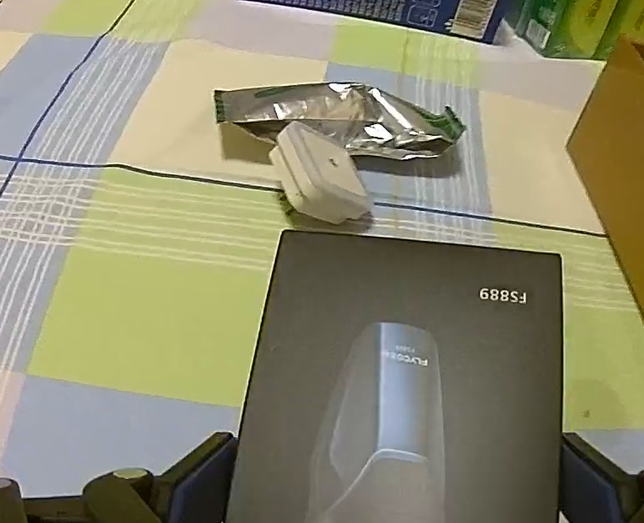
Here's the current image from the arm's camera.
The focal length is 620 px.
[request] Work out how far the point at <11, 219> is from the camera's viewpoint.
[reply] 386 mm
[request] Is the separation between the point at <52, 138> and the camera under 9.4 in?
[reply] No
